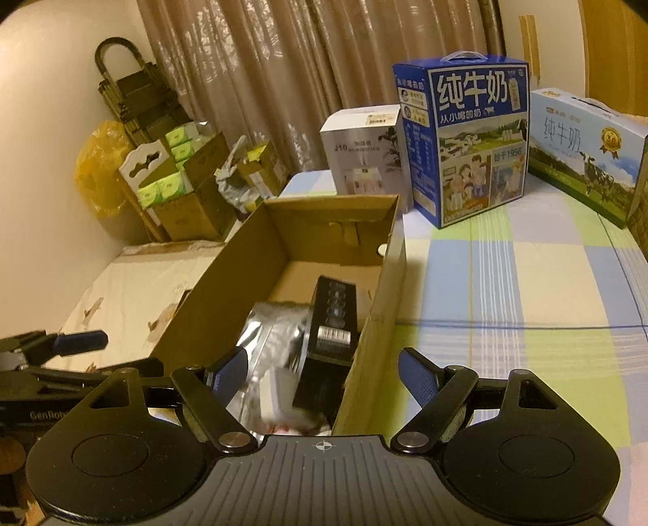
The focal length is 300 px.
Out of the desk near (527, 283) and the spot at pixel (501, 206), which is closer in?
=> Closer: the desk near (527, 283)
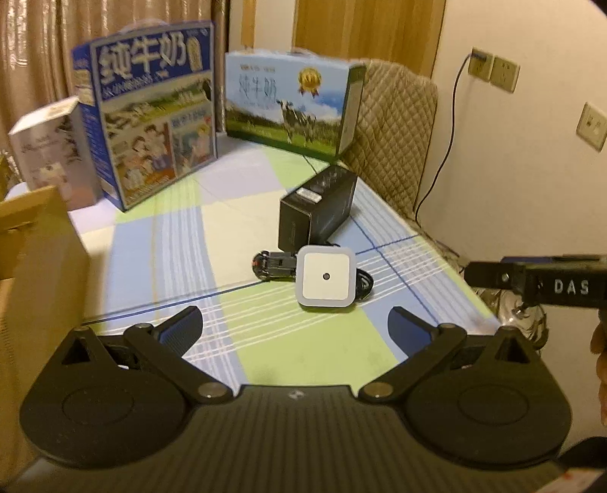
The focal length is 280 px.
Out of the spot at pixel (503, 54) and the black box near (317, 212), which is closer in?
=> Closer: the black box near (317, 212)
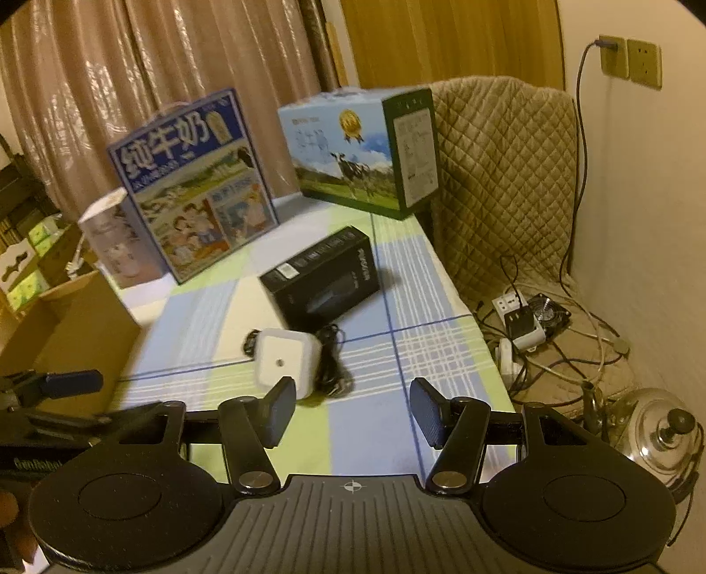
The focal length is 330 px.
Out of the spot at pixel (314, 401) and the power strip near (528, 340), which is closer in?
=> Closer: the spot at pixel (314, 401)
